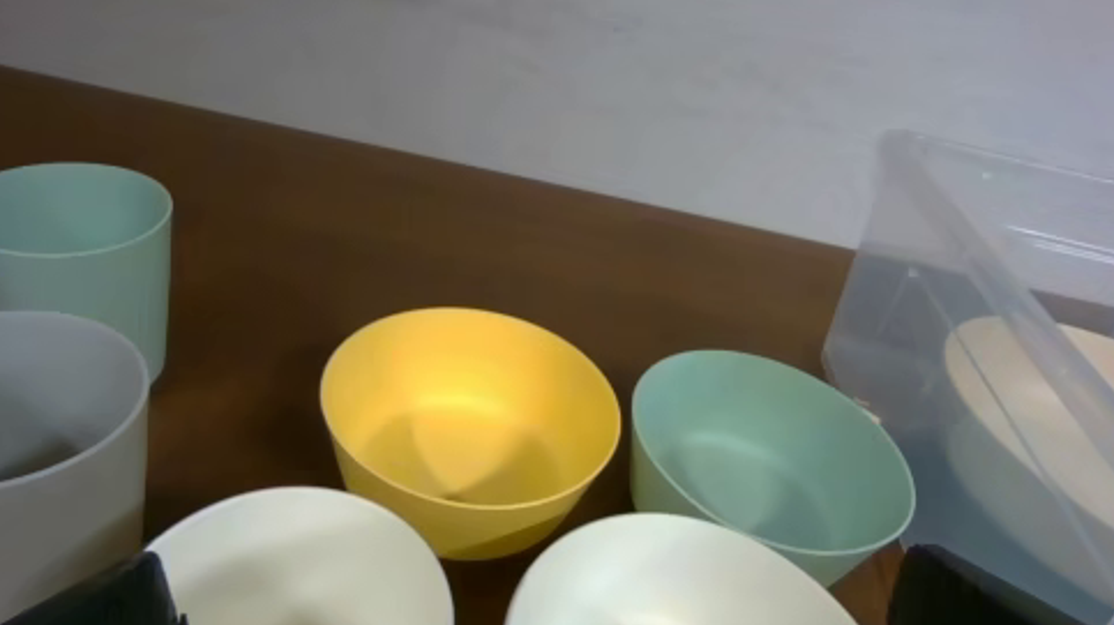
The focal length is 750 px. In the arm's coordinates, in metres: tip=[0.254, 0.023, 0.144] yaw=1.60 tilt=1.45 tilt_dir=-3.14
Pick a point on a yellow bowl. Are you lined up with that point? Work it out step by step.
Yellow bowl: at (471, 404)
Where the gripper would land if lowered straight down: below the picture
Gap right in the picture ≈ -0.005 m
Gap up in the picture ≈ 0.219 m
Picture right, in the arm's axes = (cos(yaw), sin(yaw)) = (cos(1.60), sin(1.60)) = (-0.029, 1.000)
Picture up, in the arm's axes = (-sin(yaw), cos(yaw)) = (-1.000, -0.029)
Move = gap right × picture right + gap up × picture up = -0.005 × (-0.029, 1.000) + 0.219 × (-1.000, -0.029) = (-0.219, -0.011) m
New position = tip + move = (0.254, 0.023) + (-0.219, -0.011) = (0.035, 0.012) m
Length of the move = √((-0.219)² + (-0.011)²) = 0.219 m
Lined up (within 0.02 m)? 0.219 ≥ 0.02, so no
